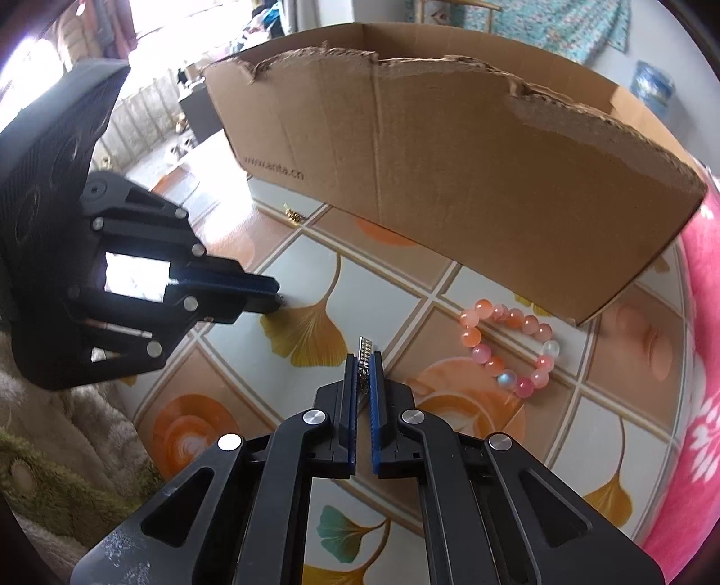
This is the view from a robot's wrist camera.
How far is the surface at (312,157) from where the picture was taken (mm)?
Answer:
152 millimeters
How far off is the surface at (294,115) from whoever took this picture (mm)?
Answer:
126 millimeters
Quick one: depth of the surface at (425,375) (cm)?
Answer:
12.7 centimeters
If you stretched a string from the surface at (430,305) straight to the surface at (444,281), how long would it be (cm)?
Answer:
1.8 centimeters
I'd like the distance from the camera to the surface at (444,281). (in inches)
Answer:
6.0 inches
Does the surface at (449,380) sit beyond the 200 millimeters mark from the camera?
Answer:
no
